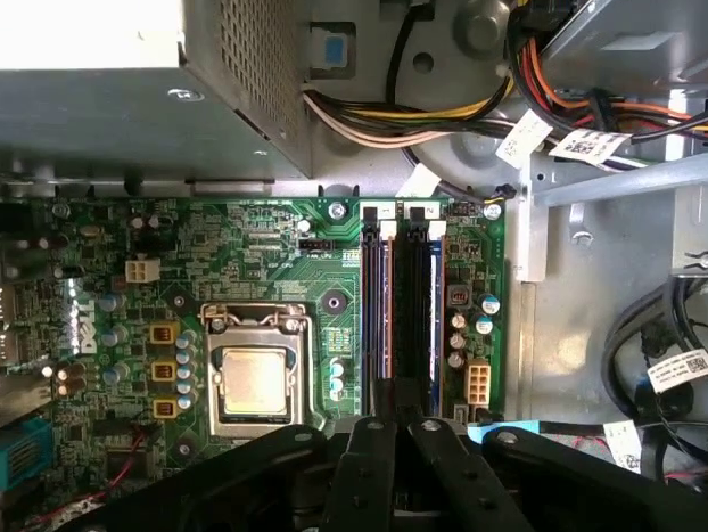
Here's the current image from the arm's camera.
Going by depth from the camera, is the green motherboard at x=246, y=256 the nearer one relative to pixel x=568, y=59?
No.

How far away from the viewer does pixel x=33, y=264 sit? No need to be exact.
Roughly 0.21 metres from the viewpoint.

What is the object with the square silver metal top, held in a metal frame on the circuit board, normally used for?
It is normally used to carry out the instructions of computer programs.

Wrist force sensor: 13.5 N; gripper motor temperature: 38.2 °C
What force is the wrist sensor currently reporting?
The wrist force sensor is reporting 13.5 N.

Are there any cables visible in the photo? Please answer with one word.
Yes

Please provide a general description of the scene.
The photo shows the inside of an open computer case viewed from above, with a green motherboard carrying a processor and memory modules. A metal box with a perforated side is at the upper left, and bundles of cables run along the top and right. Part of a black gripper extends into view from the bottom edge.

